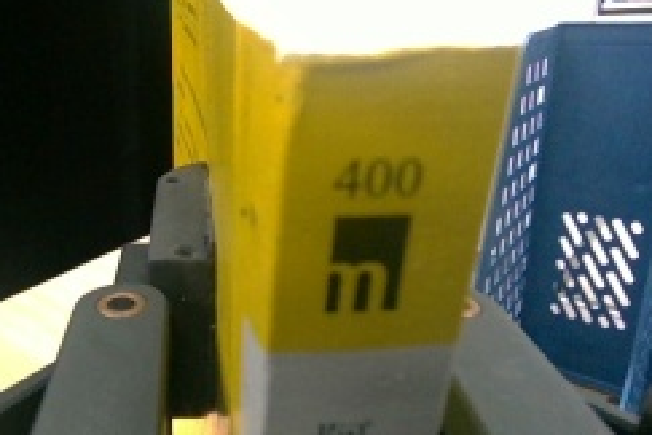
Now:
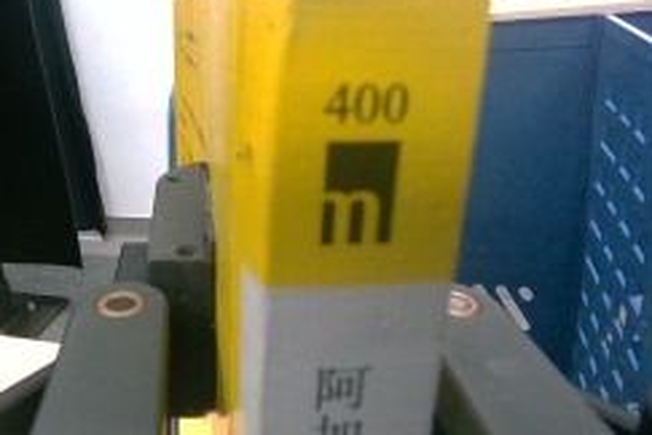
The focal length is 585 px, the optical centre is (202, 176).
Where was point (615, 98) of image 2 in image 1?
out of view
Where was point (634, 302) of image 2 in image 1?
out of view
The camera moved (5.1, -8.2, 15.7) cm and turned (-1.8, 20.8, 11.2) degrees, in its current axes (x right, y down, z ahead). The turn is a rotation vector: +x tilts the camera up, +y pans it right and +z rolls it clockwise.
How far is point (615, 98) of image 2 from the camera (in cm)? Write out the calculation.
Same point in image 1: out of view, so can't triangulate
Depth by eye ~ 22.7 cm
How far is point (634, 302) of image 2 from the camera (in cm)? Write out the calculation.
Same point in image 1: out of view, so can't triangulate
Depth by eye ~ 20.1 cm
